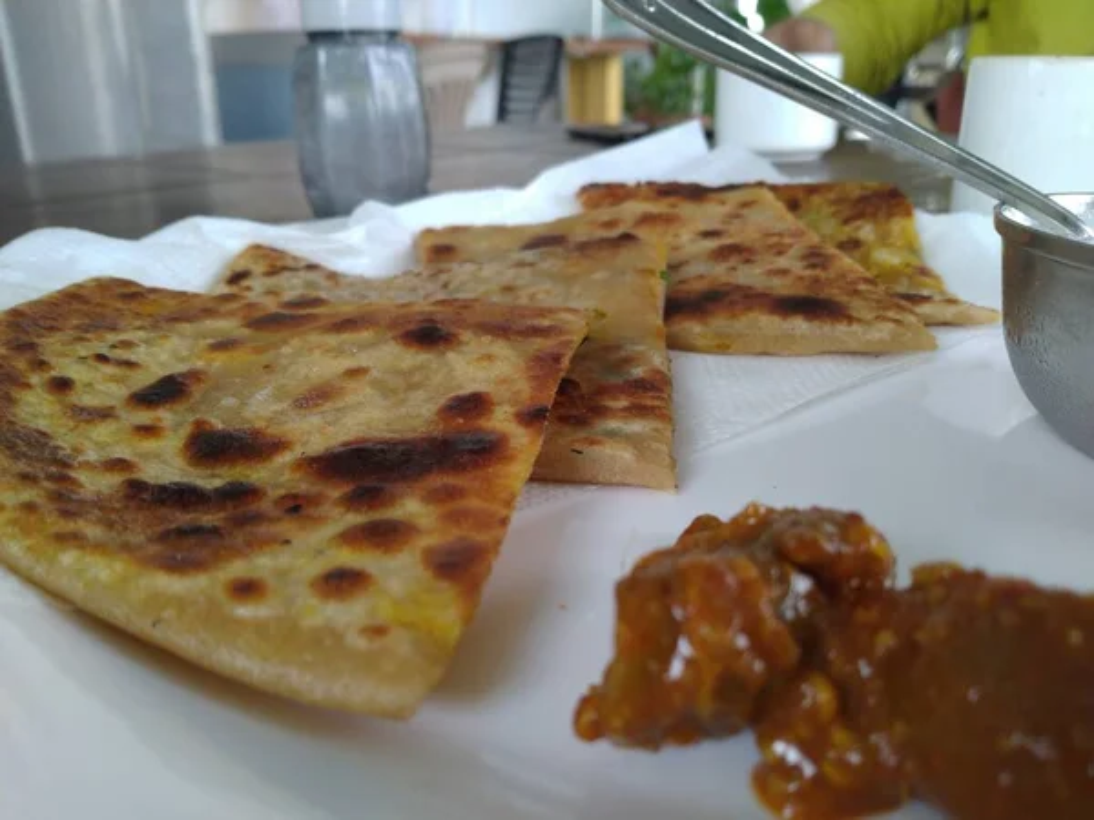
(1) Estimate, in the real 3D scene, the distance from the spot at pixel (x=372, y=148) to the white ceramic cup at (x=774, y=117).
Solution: 302 millimetres
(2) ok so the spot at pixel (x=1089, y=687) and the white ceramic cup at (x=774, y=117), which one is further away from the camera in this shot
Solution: the white ceramic cup at (x=774, y=117)
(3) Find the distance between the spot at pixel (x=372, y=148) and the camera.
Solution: 767 millimetres
